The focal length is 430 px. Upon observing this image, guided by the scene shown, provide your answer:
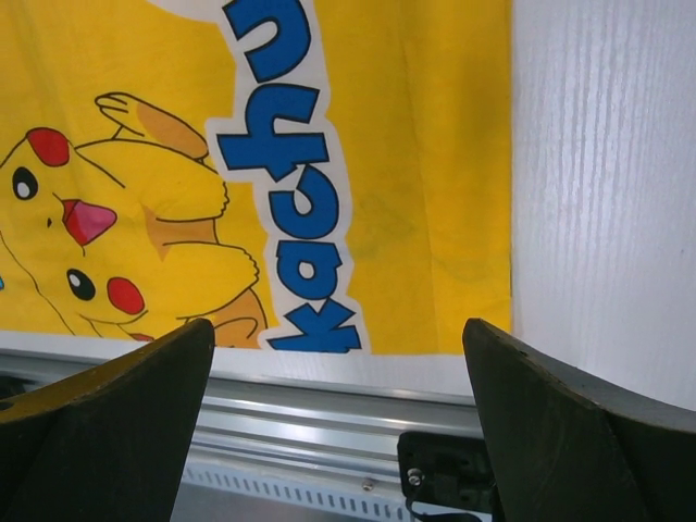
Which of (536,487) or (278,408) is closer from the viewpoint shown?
(536,487)

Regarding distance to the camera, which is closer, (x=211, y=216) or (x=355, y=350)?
(x=211, y=216)

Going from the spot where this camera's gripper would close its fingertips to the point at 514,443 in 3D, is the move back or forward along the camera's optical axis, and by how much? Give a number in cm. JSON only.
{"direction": "back", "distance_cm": 4.3}

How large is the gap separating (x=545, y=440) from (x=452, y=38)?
0.582ft

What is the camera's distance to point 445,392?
300mm

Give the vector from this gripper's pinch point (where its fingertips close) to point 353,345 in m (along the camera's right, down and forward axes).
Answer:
(0.008, 0.036, 0.150)

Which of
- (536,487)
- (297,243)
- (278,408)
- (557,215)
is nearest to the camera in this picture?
(536,487)

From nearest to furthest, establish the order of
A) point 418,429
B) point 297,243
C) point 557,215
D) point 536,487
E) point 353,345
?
point 536,487, point 557,215, point 297,243, point 353,345, point 418,429

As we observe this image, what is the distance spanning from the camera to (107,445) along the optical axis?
0.082 m

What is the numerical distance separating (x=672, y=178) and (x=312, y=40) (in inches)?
7.33

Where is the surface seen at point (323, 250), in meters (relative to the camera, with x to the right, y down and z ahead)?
(-0.015, -0.009, 0.267)

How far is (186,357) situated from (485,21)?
0.186 metres

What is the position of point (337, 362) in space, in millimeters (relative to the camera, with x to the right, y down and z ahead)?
(-8, 72, 312)

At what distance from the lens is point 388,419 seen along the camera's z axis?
1.068ft

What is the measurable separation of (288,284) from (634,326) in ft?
0.687

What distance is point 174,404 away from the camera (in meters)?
0.114

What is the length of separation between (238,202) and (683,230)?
24.3 centimetres

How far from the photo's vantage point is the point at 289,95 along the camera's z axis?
0.227 metres

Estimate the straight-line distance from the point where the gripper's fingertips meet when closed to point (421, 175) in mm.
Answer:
114

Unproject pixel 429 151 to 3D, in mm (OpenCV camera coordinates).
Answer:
(42, -59, 223)

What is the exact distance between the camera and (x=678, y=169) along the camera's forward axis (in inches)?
7.76

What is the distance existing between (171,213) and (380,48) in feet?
0.563

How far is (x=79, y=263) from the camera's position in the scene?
33.4cm

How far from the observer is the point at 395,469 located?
0.349 m

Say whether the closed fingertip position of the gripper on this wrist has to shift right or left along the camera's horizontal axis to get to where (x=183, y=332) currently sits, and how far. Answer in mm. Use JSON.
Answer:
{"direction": "left", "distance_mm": 44}

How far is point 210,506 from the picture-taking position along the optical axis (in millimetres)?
461

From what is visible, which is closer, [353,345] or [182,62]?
[182,62]
